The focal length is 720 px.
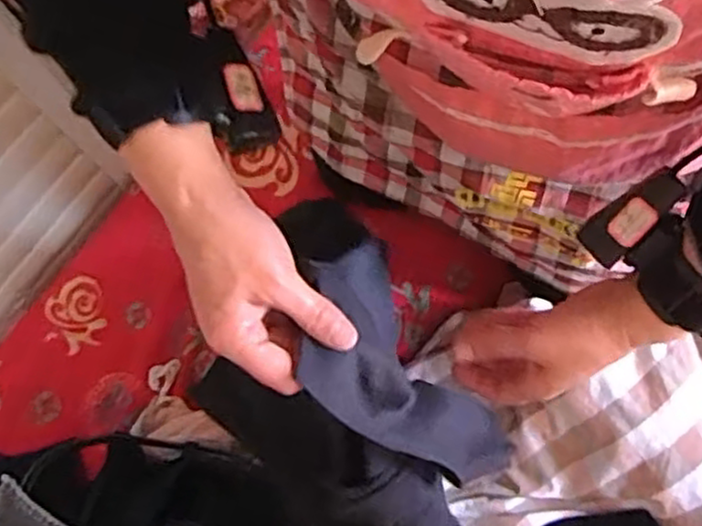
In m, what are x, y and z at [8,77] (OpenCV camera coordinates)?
(-0.349, -0.194, 0.795)

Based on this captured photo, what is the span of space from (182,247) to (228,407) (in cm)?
46.2

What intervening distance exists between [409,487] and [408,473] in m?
0.01

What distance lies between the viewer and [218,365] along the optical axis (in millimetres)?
841

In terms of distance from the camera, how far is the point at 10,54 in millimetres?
787

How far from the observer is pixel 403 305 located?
2.728 ft

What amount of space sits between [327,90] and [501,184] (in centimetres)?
19.8

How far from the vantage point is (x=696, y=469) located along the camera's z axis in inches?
24.83

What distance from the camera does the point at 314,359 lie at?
1.337 ft

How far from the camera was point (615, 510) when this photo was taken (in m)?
0.67

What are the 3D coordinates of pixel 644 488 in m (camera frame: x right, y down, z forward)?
(0.278, 0.210, 0.648)

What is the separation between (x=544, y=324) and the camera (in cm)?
45.5

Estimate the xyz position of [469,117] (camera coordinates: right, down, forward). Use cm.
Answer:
(7.8, -9.2, 44.9)

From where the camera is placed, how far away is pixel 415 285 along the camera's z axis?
2.807 feet

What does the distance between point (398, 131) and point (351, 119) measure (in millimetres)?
108

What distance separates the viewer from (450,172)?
2.013 ft
